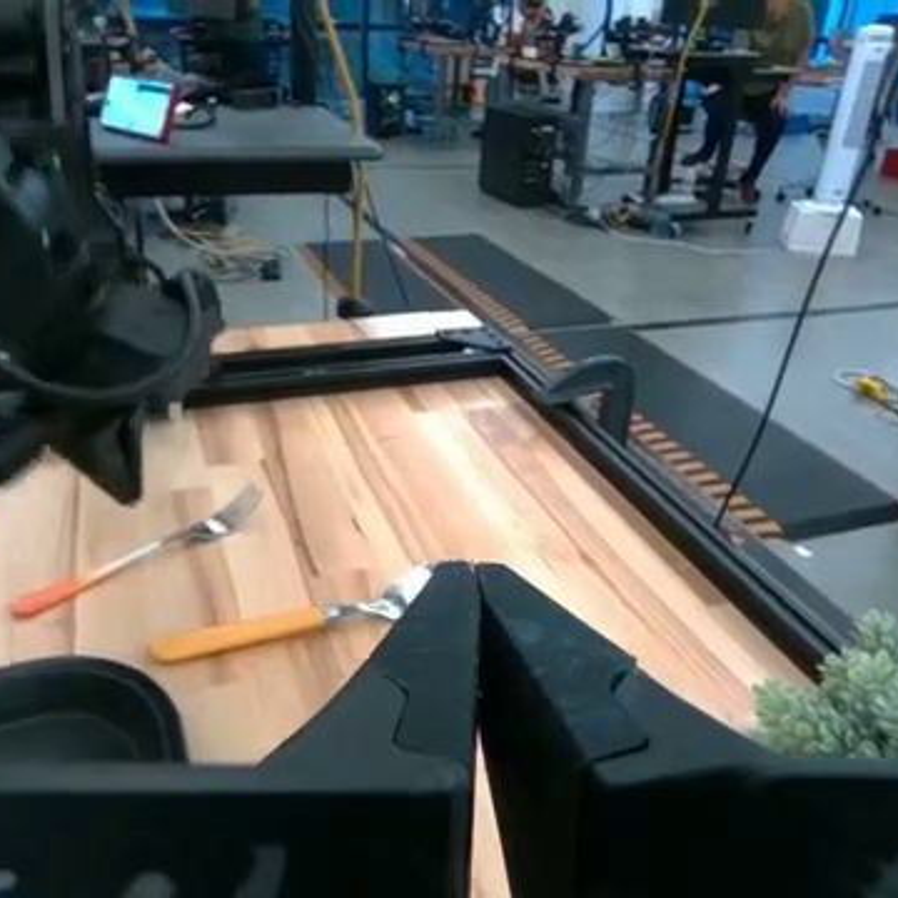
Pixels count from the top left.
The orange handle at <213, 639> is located 37.2 cm from the end effector's fingertips.
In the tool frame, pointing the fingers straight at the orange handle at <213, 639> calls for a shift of 11.7 cm left and 20.0 cm down.
